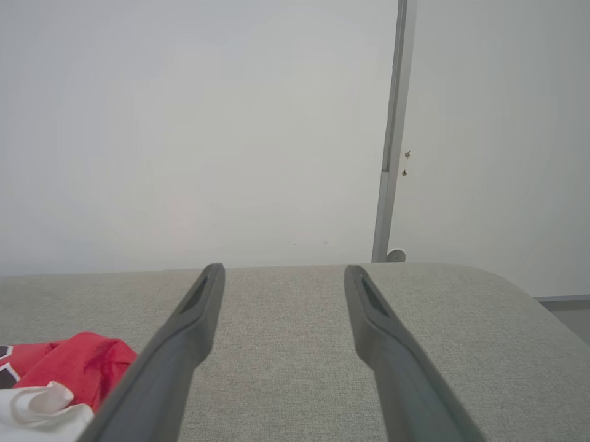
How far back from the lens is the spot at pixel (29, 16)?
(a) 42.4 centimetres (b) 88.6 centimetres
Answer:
(a) 42.4 centimetres
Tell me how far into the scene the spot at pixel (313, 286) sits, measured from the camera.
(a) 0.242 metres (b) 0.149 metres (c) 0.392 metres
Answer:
(c) 0.392 metres
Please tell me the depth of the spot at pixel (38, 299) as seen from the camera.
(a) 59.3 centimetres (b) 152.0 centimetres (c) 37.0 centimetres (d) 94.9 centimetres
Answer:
(c) 37.0 centimetres
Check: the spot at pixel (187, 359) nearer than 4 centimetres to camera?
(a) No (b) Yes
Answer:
(a) No
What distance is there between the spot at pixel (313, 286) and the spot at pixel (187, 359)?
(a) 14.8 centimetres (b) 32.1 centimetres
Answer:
(b) 32.1 centimetres
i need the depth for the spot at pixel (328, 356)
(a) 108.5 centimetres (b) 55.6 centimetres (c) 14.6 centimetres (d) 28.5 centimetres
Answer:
(d) 28.5 centimetres
